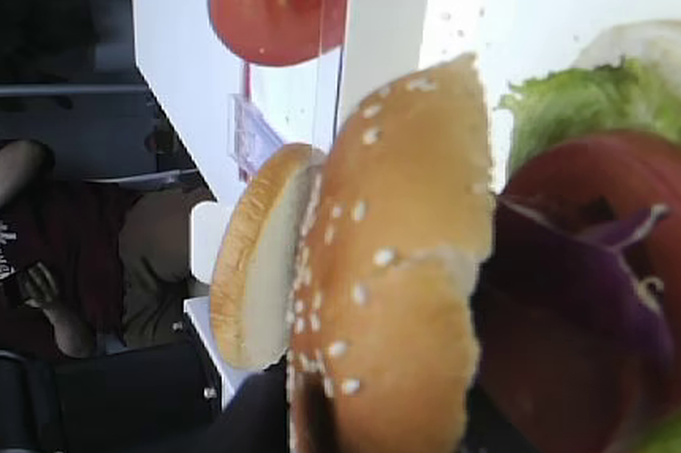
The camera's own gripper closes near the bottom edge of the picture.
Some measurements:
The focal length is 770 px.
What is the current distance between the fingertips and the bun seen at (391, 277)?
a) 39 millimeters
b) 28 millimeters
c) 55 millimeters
a) 39 millimeters

